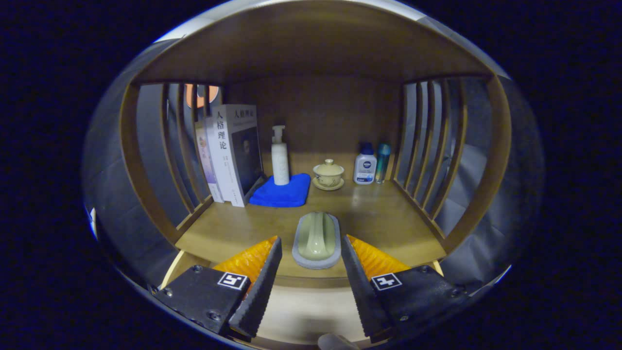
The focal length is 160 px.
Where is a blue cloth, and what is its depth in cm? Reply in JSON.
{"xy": [285, 196], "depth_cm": 36.9}
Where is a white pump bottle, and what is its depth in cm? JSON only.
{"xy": [279, 147], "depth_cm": 40.6}
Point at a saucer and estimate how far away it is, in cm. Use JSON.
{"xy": [318, 185], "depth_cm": 42.9}
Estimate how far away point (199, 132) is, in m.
0.267
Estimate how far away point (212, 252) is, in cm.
20.1
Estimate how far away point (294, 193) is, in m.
0.381
